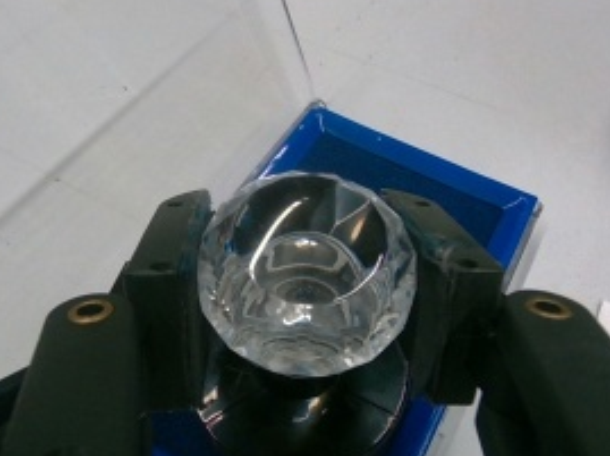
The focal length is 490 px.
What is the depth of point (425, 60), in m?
0.22
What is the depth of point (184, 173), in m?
0.18
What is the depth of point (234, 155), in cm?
18.9
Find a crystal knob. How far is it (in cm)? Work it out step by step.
Position in the image: (307, 282)
Edge pixels: (306, 175), (306, 375)
Apparent size = 375 - 175 = 200 px
Physical size ≈ 4.1 cm
Distance = focal length * physical size / apparent size = 490 * 4.1 / 200 = 10.0 cm
